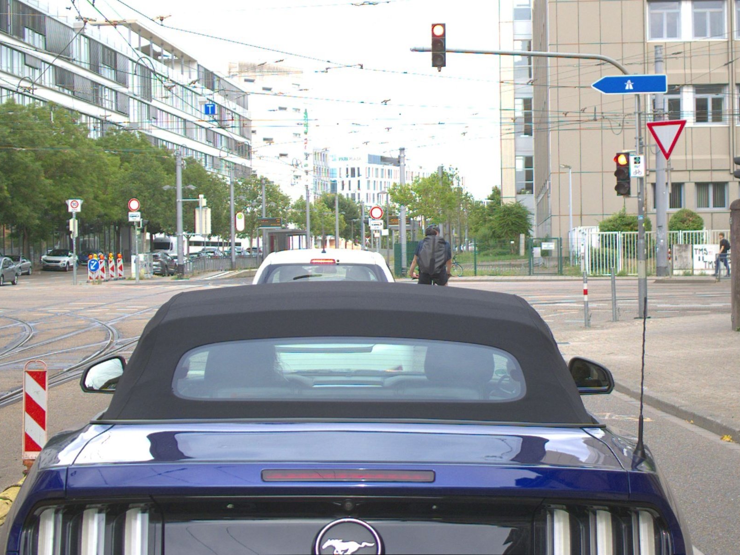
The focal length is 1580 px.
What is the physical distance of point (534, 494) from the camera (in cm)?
367

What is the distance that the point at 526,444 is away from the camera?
4121 mm

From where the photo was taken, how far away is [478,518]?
3594mm

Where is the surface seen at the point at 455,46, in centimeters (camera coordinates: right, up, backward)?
(158, 426, -2934)

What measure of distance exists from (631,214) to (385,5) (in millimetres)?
48081

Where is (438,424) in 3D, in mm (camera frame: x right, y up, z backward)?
(180, -386, -4182)

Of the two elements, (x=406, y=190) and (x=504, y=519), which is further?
(x=406, y=190)

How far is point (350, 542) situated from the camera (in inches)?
142

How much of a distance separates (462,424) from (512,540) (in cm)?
57

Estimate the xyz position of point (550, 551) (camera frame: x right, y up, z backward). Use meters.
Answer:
(0.41, -0.62, -3.60)

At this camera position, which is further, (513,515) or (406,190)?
(406,190)

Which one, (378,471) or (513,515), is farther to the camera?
(378,471)

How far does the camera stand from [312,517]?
3.58 m

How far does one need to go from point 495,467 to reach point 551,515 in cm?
40

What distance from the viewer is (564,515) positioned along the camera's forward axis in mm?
3594

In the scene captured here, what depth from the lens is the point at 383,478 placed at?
3773 millimetres

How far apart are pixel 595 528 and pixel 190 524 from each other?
920 mm

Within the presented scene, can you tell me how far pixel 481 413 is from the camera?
173 inches

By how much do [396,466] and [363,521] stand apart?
228 millimetres

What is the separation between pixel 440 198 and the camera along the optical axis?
3013 inches

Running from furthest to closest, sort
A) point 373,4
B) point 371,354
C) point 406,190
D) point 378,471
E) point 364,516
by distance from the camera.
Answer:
point 406,190, point 373,4, point 371,354, point 378,471, point 364,516

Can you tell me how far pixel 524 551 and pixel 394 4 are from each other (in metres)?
24.2

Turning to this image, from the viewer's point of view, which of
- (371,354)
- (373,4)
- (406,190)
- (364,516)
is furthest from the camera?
(406,190)
